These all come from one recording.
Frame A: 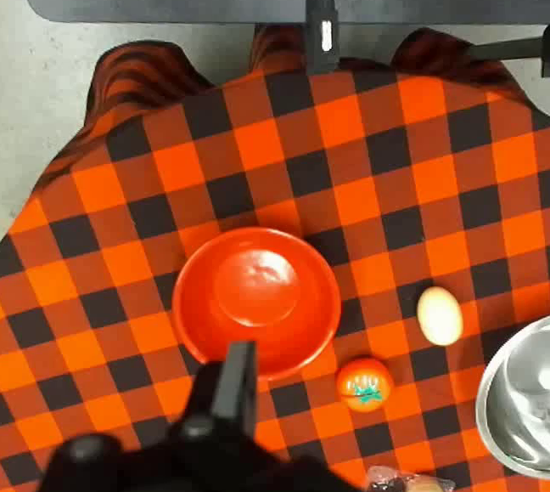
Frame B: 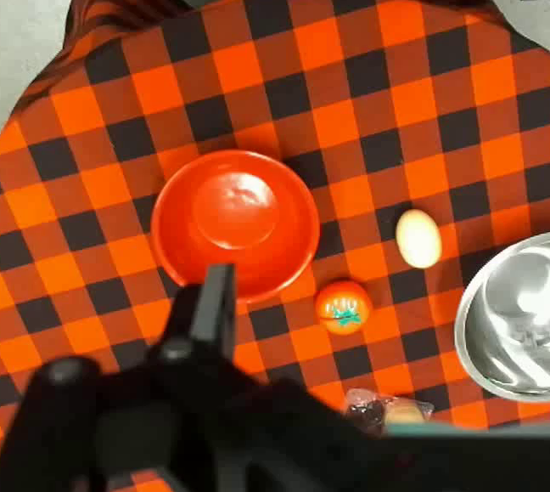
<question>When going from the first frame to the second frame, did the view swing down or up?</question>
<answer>down</answer>
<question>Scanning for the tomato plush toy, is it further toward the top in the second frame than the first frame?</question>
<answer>yes</answer>
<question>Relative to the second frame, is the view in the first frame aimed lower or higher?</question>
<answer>higher</answer>
